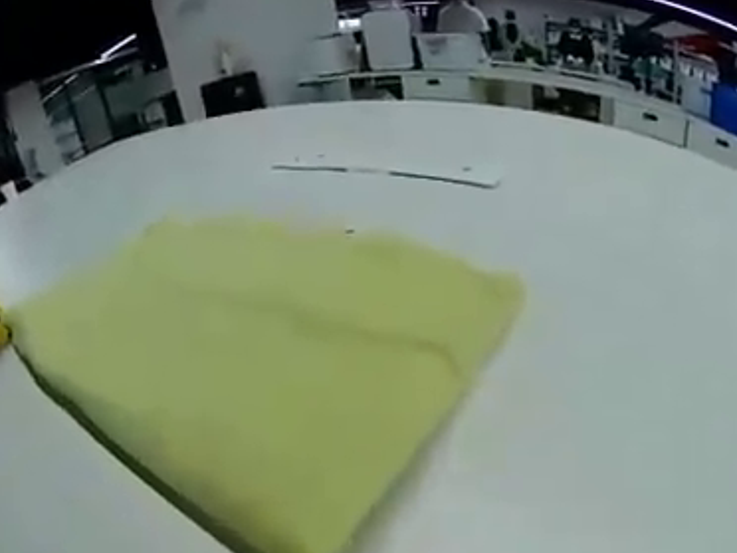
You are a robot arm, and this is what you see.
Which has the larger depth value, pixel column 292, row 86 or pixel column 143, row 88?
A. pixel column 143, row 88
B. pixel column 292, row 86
A
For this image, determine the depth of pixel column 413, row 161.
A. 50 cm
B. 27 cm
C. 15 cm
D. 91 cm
A
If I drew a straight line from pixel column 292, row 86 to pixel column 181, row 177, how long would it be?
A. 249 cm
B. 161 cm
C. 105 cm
A
